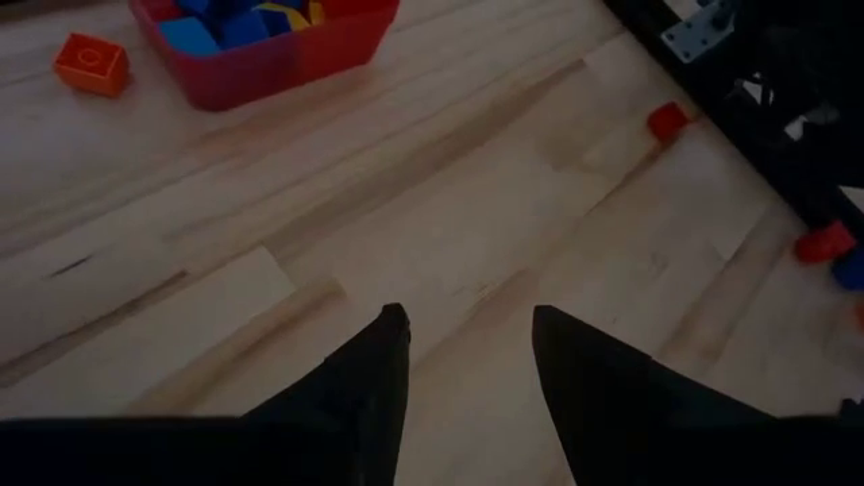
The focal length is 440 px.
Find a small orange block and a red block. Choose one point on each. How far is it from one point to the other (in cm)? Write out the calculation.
Small orange block: at (91, 62), depth ≈ 30.1 cm
Red block: at (667, 119), depth ≈ 49.4 cm
Offset across the image ≈ 50.5 cm
Depth offset = 49.4 - 30.1 = 19.3 cm
Straight-line distance = √(offset across the image² + depth offset²) = √(50.5² + 19.3²) = 54.1 cm
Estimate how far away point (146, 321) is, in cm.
27.1
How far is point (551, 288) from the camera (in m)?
0.38
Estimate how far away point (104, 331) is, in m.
0.26
